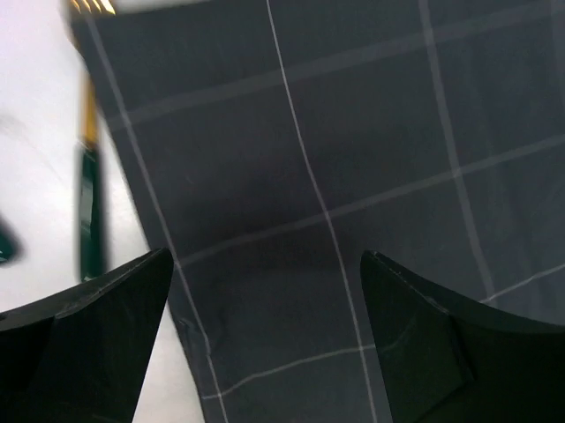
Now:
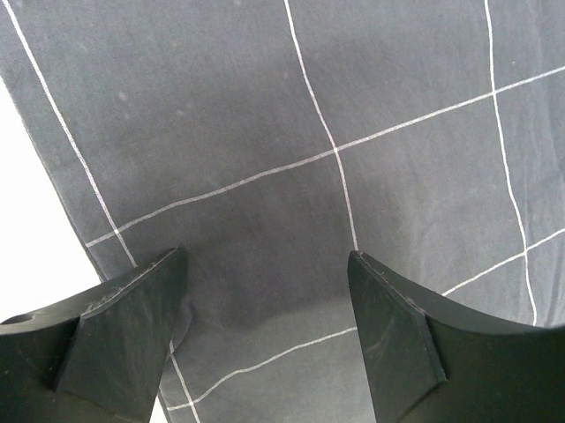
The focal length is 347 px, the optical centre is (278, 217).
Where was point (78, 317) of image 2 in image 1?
on the gripper
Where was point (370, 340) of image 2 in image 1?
on the gripper
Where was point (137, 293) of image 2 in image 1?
on the gripper
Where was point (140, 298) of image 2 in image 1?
on the gripper
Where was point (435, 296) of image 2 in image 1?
on the gripper
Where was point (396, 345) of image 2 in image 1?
on the gripper
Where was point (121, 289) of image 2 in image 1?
on the gripper
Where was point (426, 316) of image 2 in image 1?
on the gripper
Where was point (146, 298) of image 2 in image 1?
on the gripper
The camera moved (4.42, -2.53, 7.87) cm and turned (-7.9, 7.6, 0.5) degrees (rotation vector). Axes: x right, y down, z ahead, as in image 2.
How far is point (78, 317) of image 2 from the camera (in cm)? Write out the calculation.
Same point in image 1: it moves with the camera, so can't triangulate
Estimated depth ≈ 7.4 cm
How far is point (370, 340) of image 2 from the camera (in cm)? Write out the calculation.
Same point in image 1: it moves with the camera, so can't triangulate
Estimated depth ≈ 11.5 cm
